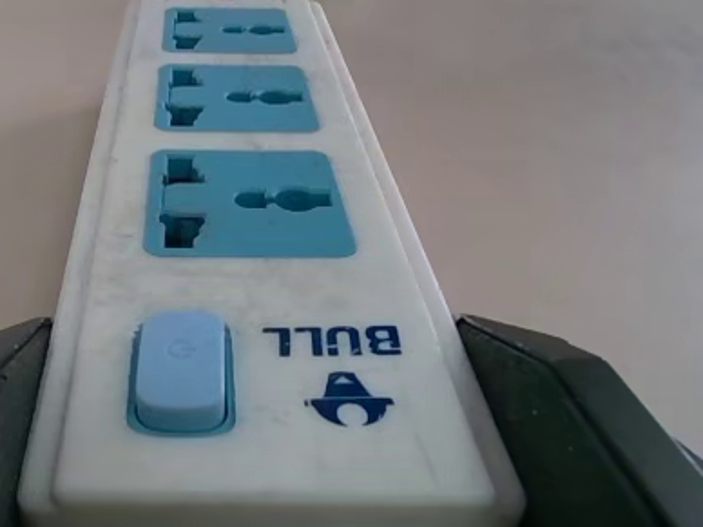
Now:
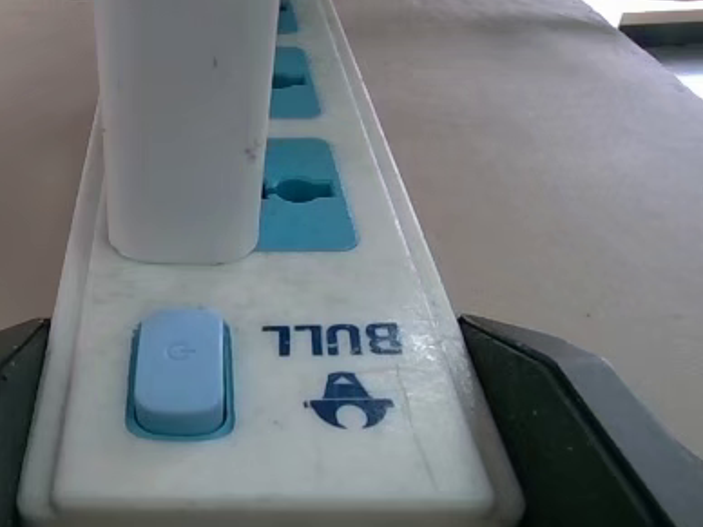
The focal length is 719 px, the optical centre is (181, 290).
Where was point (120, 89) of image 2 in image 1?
moved
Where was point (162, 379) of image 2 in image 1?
moved
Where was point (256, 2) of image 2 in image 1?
moved
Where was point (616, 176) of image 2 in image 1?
out of view
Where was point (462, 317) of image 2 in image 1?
on the gripper
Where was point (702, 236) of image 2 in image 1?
out of view
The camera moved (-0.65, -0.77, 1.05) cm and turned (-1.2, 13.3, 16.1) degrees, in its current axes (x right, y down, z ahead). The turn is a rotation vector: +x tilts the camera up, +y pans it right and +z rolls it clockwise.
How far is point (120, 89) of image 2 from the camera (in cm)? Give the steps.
Match in image 1: it moved, so can't triangulate
Depth by eye ≈ 8.6 cm
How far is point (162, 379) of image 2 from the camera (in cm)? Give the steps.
Match in image 1: it moved, so can't triangulate
Depth by eye ≈ 8.7 cm
